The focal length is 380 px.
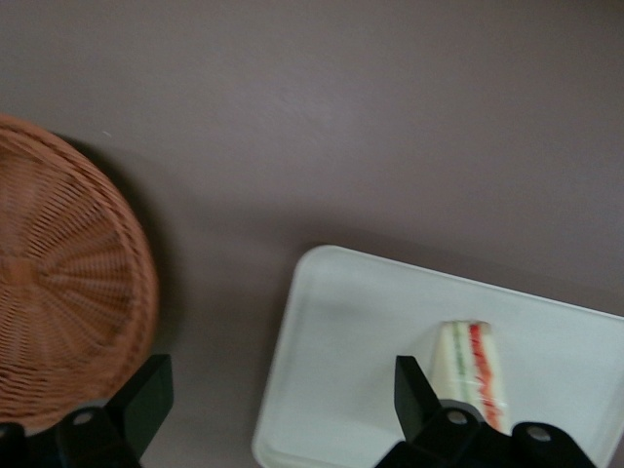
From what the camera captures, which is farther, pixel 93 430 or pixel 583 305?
pixel 583 305

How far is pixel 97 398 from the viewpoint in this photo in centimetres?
34.6

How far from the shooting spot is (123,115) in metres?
0.354

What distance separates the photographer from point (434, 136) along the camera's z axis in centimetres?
35.4

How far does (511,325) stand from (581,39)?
0.274 meters

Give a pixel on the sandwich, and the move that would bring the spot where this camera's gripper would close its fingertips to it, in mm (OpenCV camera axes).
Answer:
(469, 376), offset (155, 75, 184)

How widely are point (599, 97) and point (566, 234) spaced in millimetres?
129

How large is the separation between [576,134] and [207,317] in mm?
401

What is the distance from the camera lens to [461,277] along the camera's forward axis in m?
0.379

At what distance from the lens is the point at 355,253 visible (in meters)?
0.375

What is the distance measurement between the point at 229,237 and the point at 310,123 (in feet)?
0.444

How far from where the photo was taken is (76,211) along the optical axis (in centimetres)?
35.9

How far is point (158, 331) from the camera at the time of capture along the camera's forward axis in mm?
395

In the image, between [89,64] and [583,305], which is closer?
[89,64]

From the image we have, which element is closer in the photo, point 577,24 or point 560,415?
point 577,24

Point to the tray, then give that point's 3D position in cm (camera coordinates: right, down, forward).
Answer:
[361, 332], at (4.8, 9.7, 39.2)

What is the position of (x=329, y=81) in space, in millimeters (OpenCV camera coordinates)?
(13, -145, 346)

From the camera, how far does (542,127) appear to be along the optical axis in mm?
350

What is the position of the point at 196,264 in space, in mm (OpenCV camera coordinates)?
(-119, 26, 381)

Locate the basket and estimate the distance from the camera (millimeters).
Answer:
[58,283], 374 millimeters
